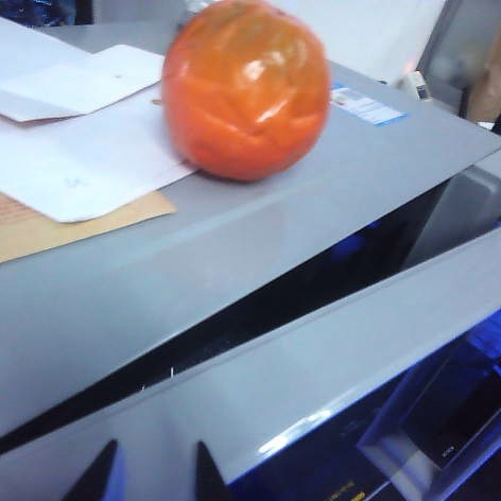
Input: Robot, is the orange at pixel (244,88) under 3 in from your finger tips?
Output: no
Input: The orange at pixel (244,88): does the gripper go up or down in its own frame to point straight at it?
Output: up
